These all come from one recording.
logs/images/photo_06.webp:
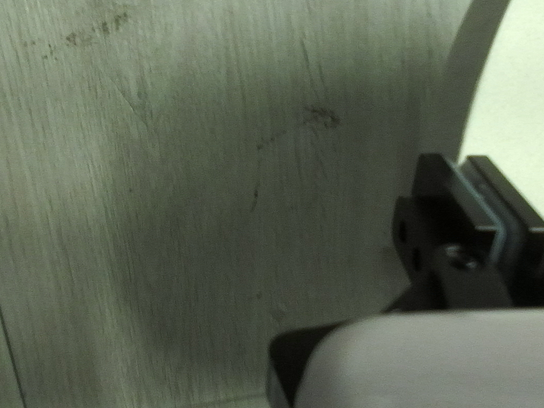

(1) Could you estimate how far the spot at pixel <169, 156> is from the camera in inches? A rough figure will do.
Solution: 13 in
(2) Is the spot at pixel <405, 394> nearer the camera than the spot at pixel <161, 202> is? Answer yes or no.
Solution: Yes
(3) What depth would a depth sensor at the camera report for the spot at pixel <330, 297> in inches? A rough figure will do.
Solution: 14 in
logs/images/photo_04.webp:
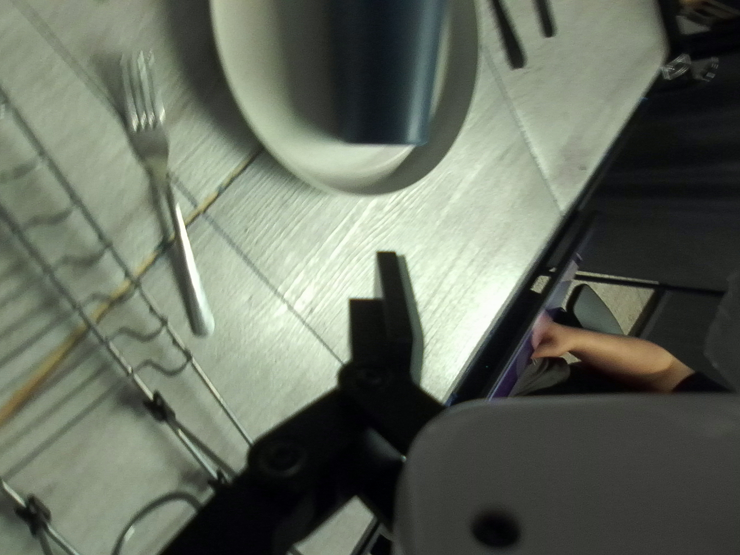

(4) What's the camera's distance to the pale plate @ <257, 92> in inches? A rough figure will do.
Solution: 14 in
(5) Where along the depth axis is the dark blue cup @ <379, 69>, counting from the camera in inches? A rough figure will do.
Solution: 14 in
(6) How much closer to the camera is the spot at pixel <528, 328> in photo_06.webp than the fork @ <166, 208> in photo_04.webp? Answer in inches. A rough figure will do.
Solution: 10 in
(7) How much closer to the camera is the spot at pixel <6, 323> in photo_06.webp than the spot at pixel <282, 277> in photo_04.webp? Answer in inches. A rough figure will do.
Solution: 2 in
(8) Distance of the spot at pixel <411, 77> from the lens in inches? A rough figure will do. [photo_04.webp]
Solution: 14 in
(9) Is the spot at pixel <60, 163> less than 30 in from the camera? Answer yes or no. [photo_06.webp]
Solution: Yes
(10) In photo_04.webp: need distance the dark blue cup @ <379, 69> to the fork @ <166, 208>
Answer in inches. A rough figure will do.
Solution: 6 in
